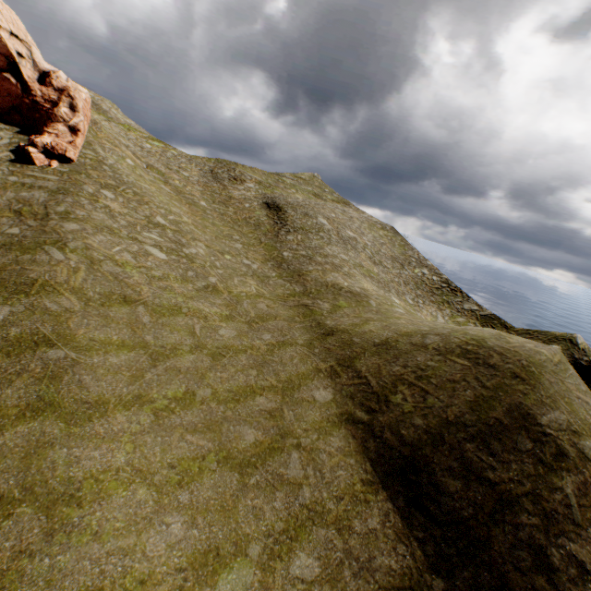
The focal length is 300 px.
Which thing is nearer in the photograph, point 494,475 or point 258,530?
point 258,530

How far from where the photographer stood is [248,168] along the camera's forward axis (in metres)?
54.3

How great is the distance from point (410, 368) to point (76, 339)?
16.7 metres

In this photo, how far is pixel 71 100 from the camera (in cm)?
2475

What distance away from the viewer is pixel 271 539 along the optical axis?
10609 mm

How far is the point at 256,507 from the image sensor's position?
1123 cm

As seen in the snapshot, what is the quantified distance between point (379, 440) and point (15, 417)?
1448 centimetres

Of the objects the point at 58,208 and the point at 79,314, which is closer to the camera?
the point at 79,314

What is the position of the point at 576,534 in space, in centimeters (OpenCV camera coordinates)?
(1005, 853, 1056)

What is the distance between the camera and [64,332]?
528 inches

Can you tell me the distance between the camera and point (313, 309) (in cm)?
2339

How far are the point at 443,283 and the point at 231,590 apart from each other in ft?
140

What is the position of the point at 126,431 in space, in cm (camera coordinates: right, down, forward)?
(-661, 534, 1159)

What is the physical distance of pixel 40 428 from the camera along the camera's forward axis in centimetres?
1062

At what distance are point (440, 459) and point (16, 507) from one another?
1493 cm

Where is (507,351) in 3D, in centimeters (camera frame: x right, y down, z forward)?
(1159, 305, 1616)

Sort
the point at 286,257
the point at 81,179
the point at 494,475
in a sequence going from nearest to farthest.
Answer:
the point at 494,475, the point at 81,179, the point at 286,257

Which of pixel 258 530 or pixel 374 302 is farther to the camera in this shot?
pixel 374 302

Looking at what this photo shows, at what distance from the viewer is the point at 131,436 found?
37.8 feet

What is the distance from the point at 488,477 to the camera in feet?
38.7

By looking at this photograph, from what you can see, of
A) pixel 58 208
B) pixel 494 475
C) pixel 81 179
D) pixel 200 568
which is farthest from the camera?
pixel 81 179

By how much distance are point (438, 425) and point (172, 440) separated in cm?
1165

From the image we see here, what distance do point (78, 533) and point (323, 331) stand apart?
1534 centimetres
